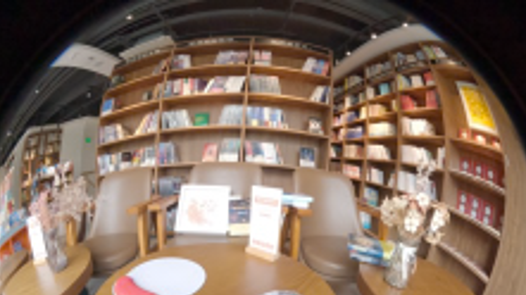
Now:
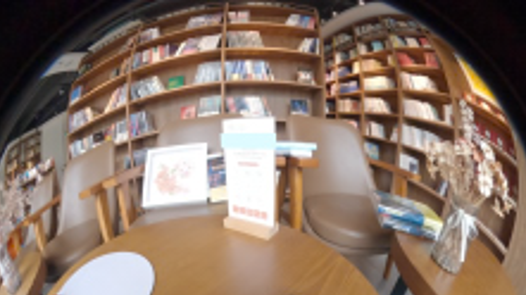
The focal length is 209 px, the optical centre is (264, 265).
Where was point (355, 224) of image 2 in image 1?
[337, 259]
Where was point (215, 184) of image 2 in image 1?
[234, 221]
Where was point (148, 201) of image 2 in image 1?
[180, 226]
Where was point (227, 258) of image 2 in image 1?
[248, 268]
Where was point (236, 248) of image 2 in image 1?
[254, 264]
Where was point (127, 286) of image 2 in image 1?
[187, 276]
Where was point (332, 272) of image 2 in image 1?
[307, 280]
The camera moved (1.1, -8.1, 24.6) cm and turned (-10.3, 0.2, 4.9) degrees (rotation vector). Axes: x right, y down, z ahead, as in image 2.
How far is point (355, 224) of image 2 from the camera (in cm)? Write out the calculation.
In image 1: (337, 259)
Lens distortion: too large to triangulate
Depth ≈ 67.1 cm
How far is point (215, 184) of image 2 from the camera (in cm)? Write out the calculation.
In image 1: (234, 221)
Lens distortion: too large to triangulate
Depth ≈ 82.4 cm
